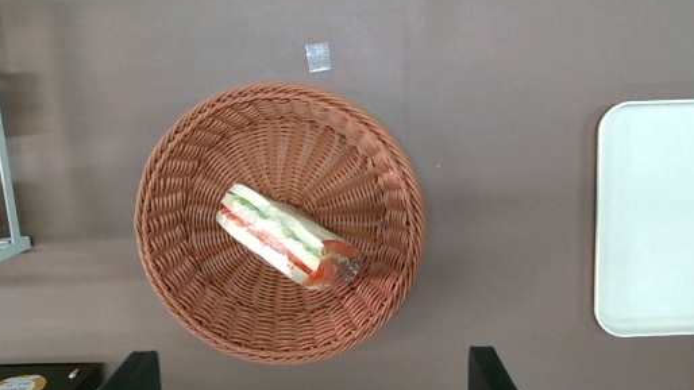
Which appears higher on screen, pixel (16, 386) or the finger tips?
The finger tips are higher in the photo.
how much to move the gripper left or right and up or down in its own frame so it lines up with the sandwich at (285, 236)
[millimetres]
Shift 46 mm to the left and 68 mm down.
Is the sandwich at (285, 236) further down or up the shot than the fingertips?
In the shot, the sandwich at (285, 236) appears further up.
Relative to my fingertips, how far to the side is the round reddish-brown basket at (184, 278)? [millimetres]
Close to 164 mm to the left.
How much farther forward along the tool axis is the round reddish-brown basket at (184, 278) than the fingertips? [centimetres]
About 38.5 cm, forward only.
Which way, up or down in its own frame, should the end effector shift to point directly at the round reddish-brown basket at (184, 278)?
The gripper should go down.
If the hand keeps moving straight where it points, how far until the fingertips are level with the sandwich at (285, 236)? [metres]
Roughly 0.317 m.
